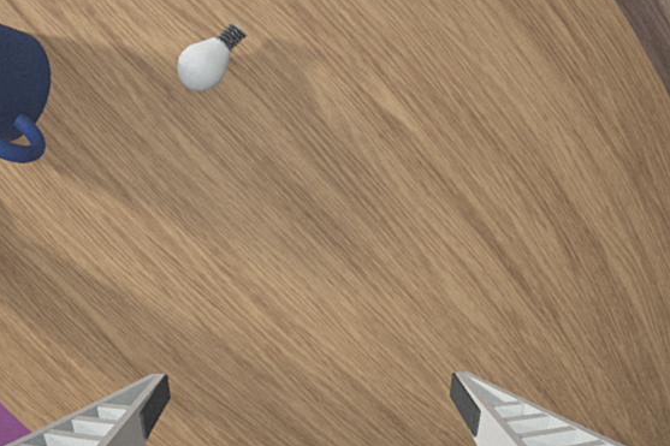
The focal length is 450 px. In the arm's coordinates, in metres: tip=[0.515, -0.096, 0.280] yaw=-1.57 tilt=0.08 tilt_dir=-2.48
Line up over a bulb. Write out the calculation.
Bulb: pixel (208, 59)
Where the gripper would land: (293, 229)
Error right in the image ≈ -0.046 m
Error up in the image ≈ 0.103 m
Image right, in the arm's axes = (cos(yaw), sin(yaw)) = (cos(-1.57), sin(-1.57)) = (0.001, -1.000)
Image up, in the arm's axes = (-sin(yaw), cos(yaw)) = (1.000, 0.001)
Move = error right * image right + error up * image up = -0.046 * (0.001, -1.000) + 0.103 * (1.000, 0.001) = (0.103, 0.046) m
New position = tip + move = (0.515, -0.096) + (0.103, 0.046) = (0.618, -0.050) m
Length of the move = sqrt(0.103^2 + 0.046^2) = 0.113 m
Lined up already (within 0.02 m)? 0.113 >= 0.02, so no
